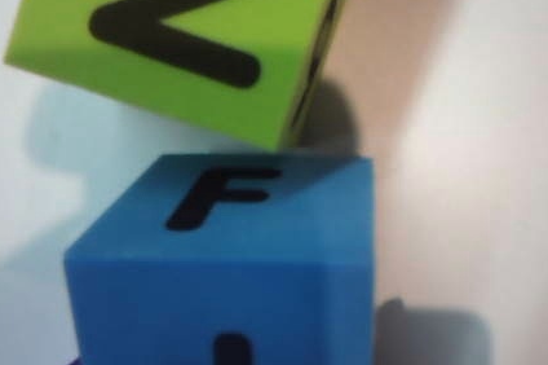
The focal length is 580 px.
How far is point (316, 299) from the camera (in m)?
0.097
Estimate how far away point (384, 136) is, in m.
0.153
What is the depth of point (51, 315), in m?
0.157
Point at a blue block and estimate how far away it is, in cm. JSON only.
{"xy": [222, 281], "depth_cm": 9.8}
